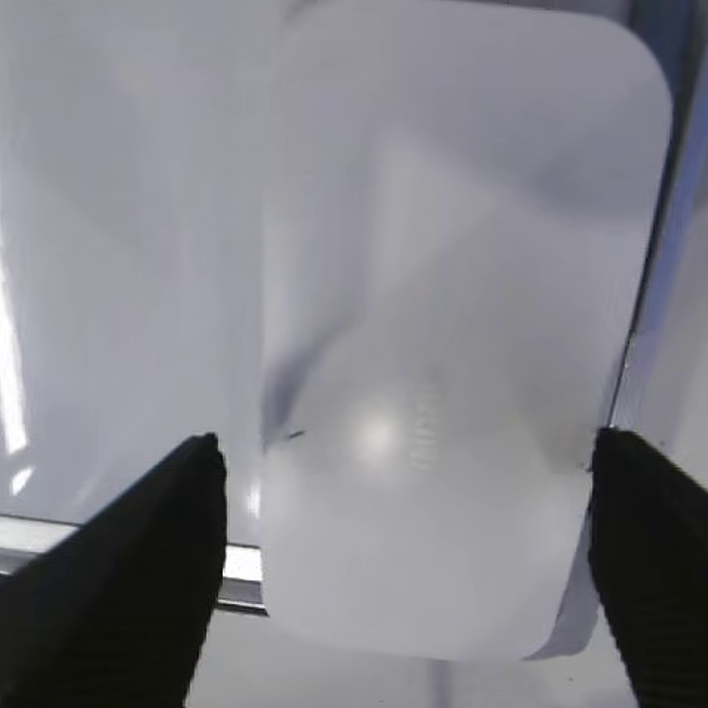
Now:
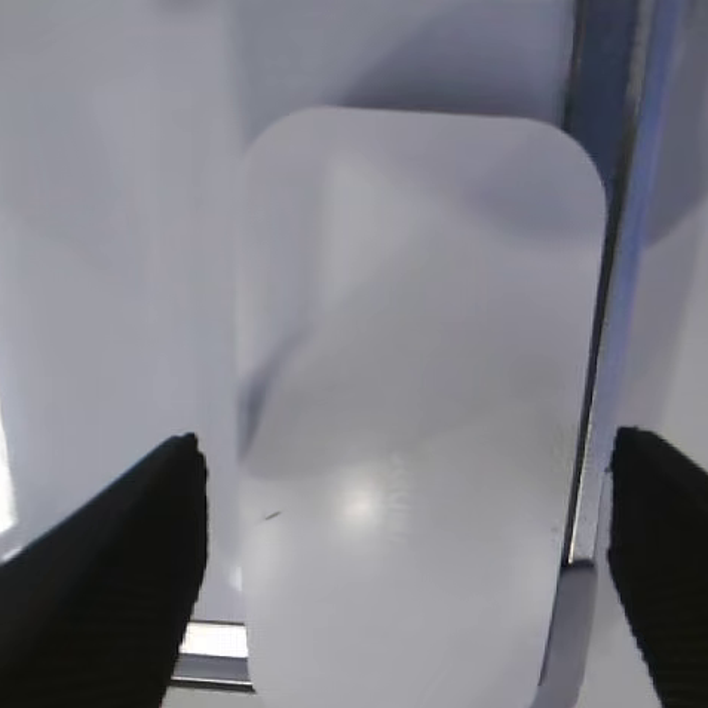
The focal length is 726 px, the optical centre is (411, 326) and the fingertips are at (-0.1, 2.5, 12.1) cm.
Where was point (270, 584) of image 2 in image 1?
[288, 523]
